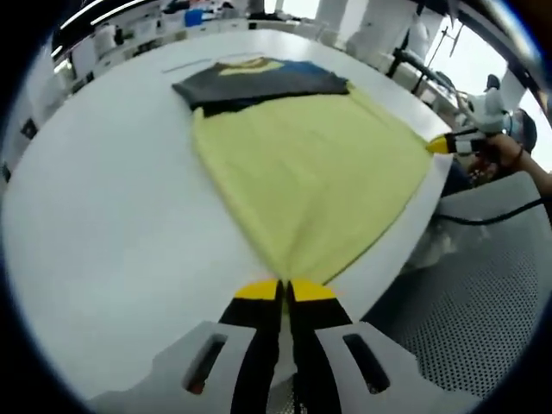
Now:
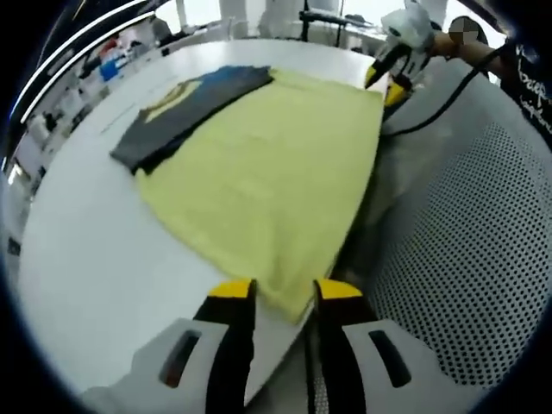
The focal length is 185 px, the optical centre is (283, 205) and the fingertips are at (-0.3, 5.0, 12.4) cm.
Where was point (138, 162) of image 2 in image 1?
[201, 102]
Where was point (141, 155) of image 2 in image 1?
[205, 98]
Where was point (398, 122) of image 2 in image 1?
[454, 206]
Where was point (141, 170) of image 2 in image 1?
[200, 110]
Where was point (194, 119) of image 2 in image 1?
[267, 92]
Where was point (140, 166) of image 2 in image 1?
[201, 106]
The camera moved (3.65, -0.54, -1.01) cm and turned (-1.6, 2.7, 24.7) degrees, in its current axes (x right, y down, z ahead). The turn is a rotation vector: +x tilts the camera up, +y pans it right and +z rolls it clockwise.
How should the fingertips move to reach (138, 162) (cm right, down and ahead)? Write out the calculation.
Same point in image 1: (201, 102)
Lens distortion: too large to triangulate
Estimated depth ≈ 18.3 cm
Right of the camera ≈ -19.1 cm
Down from the camera ≈ -5.6 cm
From the fingertips = (right, down, depth) - fingertips = (-19.1, -5.6, 18.3) - (-0.3, 5.0, 12.4) = (-18.8, -10.6, 5.9) cm
Between the fingers? no
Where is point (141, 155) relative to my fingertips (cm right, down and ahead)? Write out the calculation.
Same point in image 1: (205, 98)
Lens distortion: too large to triangulate
Estimated depth ≈ 19.1 cm
Right of the camera ≈ -19.6 cm
Down from the camera ≈ -6.8 cm
From the fingertips = (right, down, depth) - fingertips = (-19.6, -6.8, 19.1) - (-0.3, 5.0, 12.4) = (-19.3, -11.8, 6.7) cm
Between the fingers? no
